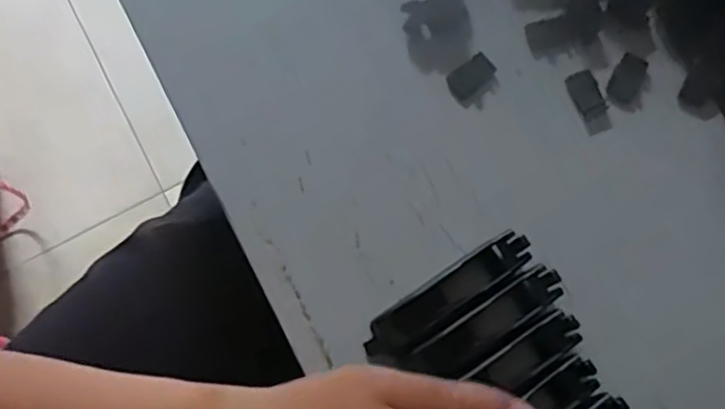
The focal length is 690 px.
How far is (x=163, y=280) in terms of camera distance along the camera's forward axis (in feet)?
1.49

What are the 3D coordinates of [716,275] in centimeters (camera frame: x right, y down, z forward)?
(15.1, 3.0, 29.5)

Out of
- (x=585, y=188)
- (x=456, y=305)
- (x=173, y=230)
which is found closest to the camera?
(x=456, y=305)

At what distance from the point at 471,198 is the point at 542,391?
0.269 ft

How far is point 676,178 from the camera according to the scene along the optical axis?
0.30 metres

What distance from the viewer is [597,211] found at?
0.30 metres

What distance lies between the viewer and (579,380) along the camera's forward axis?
266mm

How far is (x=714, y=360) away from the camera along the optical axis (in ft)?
0.94

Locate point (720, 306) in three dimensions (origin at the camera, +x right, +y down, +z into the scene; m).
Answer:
(0.151, 0.043, 0.291)

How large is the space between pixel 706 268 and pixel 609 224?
0.04 metres

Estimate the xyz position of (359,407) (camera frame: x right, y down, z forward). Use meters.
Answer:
(-0.001, 0.068, 0.232)

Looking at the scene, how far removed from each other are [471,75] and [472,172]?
4.5 cm

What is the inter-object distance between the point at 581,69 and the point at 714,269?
103 millimetres

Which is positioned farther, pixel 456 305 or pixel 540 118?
pixel 540 118

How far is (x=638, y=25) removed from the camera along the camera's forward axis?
0.31 metres

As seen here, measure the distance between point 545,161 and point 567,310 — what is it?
0.06 m

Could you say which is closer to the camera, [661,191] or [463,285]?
[463,285]

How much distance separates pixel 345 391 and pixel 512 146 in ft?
0.42

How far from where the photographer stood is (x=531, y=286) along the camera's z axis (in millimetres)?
274

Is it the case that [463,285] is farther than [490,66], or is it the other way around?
[490,66]

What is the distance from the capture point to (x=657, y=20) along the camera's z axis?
0.31 m

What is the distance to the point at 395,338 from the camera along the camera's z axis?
27.2 centimetres

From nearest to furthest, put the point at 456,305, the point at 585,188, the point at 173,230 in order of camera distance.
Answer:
the point at 456,305 < the point at 585,188 < the point at 173,230
